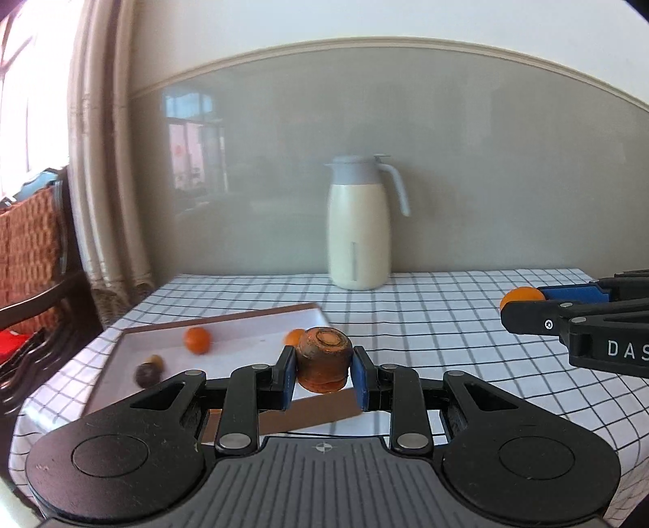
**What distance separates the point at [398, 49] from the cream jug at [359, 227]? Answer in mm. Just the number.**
444

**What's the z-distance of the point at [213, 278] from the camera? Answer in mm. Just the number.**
748

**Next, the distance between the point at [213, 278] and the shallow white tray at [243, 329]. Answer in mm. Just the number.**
327

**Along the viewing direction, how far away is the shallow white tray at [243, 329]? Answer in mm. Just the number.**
474

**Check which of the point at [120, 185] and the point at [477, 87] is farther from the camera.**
point at [120, 185]

